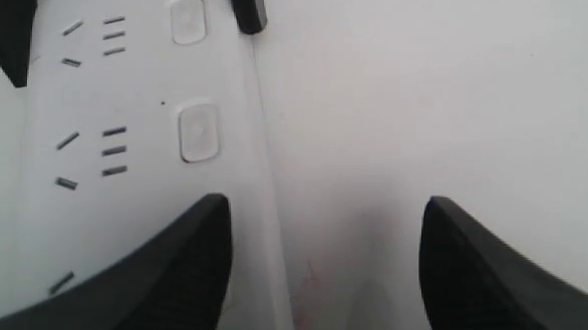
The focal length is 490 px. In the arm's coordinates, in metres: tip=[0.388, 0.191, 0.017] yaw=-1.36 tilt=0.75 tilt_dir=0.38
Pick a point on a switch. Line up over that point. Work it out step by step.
Switch: at (197, 119)
Spot straight below the gripper: (340, 269)
Offset right in the picture ≈ -0.041 m
Offset up in the picture ≈ 0.041 m
Picture right, in the arm's axes = (cos(yaw), sin(yaw)) = (cos(-1.36), sin(-1.36)) = (0.209, -0.978)
Picture up, in the arm's axes = (-sin(yaw), cos(yaw)) = (0.978, 0.209)
Move = offset right · picture right + offset up · picture up = -0.041 · (0.209, -0.978) + 0.041 · (0.978, 0.209) = (0.032, 0.049) m
New position = tip + move = (0.388, 0.191) + (0.032, 0.049) = (0.420, 0.240) m
Distance to move = √(0.032² + 0.049²) = 0.059 m
Already lined up (within 0.02 m)? 0.059 ≥ 0.02, so no
